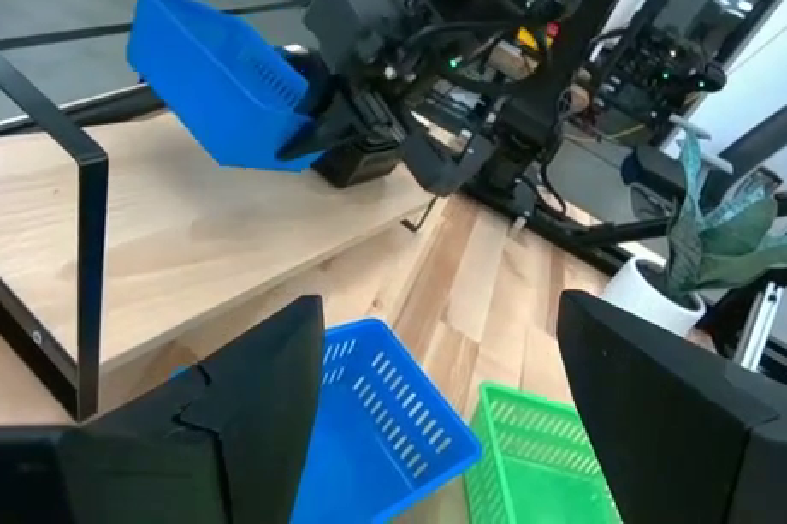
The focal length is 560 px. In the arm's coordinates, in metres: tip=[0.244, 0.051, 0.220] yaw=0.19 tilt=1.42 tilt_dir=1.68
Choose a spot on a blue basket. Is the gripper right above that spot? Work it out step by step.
Blue basket: at (392, 439)
Going straight down, the gripper lands: below the image
Error right in the image ≈ 0.097 m
Error up in the image ≈ 0.160 m
Image right, in the arm's axes = (cos(yaw), sin(yaw)) = (cos(0.19), sin(0.19)) = (0.982, 0.189)
Image up, in the arm's axes = (-sin(yaw), cos(yaw)) = (-0.189, 0.982)
Move = error right × image right + error up × image up = 0.097 × (0.982, 0.189) + 0.160 × (-0.189, 0.982) = (0.065, 0.175) m
New position = tip + move = (0.244, 0.051) + (0.065, 0.175) = (0.309, 0.226) m
Length of the move = √(0.065² + 0.175²) = 0.187 m
Lined up (within 0.02 m)? 0.187 ≥ 0.02, so no
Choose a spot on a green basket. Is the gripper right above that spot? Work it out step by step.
Green basket: at (538, 483)
Going straight down, the gripper lands: below the image
Error right in the image ≈ 0.223 m
Error up in the image ≈ 0.172 m
Image right, in the arm's axes = (cos(yaw), sin(yaw)) = (cos(0.19), sin(0.19)) = (0.982, 0.189)
Image up, in the arm's axes = (-sin(yaw), cos(yaw)) = (-0.189, 0.982)
Move = error right × image right + error up × image up = 0.223 × (0.982, 0.189) + 0.172 × (-0.189, 0.982) = (0.186, 0.211) m
New position = tip + move = (0.244, 0.051) + (0.186, 0.211) = (0.430, 0.262) m
Length of the move = √(0.186² + 0.211²) = 0.281 m
Lined up (within 0.02 m)? 0.281 ≥ 0.02, so no
